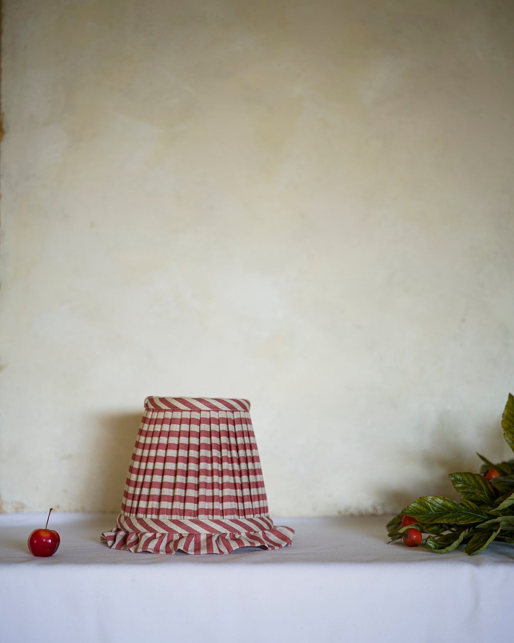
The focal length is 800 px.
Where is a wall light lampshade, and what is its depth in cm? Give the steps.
Pixel: (196, 481)
Edge pixels: (192, 553), (200, 398)
Size in pixels = sqrt((200 - 192)^2 + (553 - 398)^2) = 155 px
Physical size ≈ 15.1 cm
Depth = focal length * physical size / size in pixels = 800 * 15.1 / 155 = 77.9 cm
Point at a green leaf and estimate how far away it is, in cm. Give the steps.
Pixel: (444, 510)
Edge pixels: (405, 507), (487, 516)
Size in pixels = sqrt((487 - 405)^2 + (516 - 507)^2) = 82 px
Physical size ≈ 8.2 cm
Depth = focal length * physical size / size in pixels = 800 * 8.2 / 82 = 80.0 cm
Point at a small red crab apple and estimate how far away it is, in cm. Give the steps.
Pixel: (43, 540)
Edge pixels: (35, 555), (51, 510)
Size in pixels = sqrt((51 - 35)^2 + (555 - 510)^2) = 48 px
Physical size ≈ 4.5 cm
Depth = focal length * physical size / size in pixels = 800 * 4.5 / 48 = 75.0 cm
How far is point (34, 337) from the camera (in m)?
0.979
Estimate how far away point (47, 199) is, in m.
1.007
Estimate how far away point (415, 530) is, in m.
0.807
